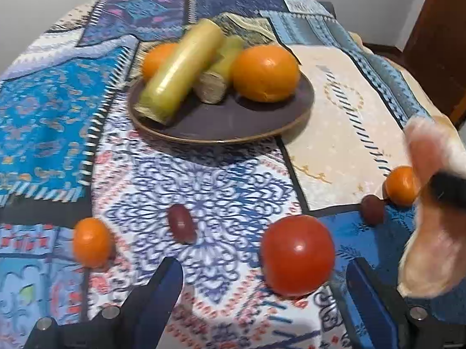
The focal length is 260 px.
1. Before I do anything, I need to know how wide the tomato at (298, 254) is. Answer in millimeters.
44 mm
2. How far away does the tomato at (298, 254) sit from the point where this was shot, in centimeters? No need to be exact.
14 cm
